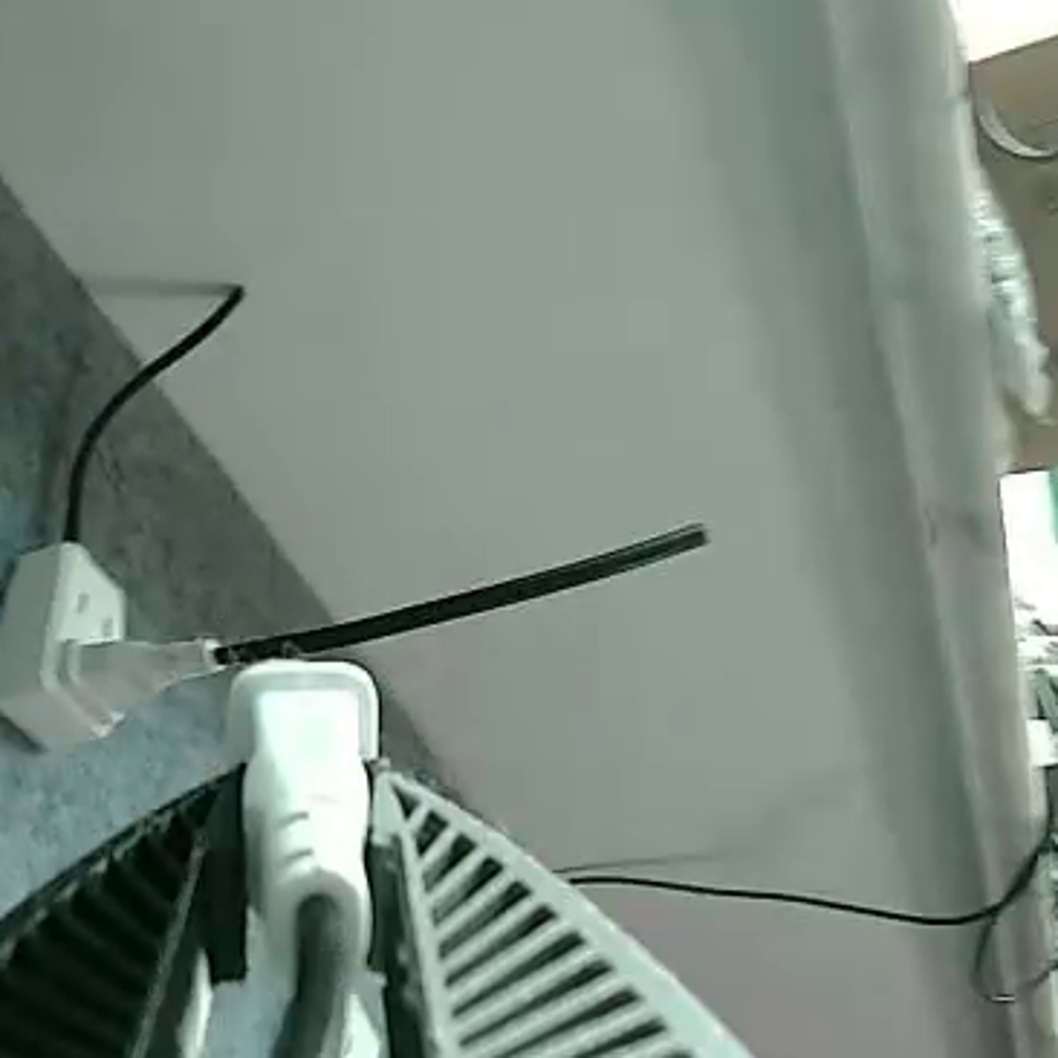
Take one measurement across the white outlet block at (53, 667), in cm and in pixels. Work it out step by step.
Real size ≈ 5.5 cm
Endpoints: (39, 740), (79, 544)
Size in the image = √((79 − 39)² + (740 − 544)²) = 200 px
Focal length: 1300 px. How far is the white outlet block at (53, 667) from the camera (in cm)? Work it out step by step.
Depth = focal length × real size / size in the image = 1300 × 5.5 / 200 = 35.8 cm
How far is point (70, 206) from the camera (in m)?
0.41
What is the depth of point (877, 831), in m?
0.66
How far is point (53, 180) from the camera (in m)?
0.41
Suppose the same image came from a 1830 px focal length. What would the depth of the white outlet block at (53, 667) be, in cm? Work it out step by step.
Depth = focal length × real size / size in the image = 1830 × 5.5 / 200 = 50.3 cm
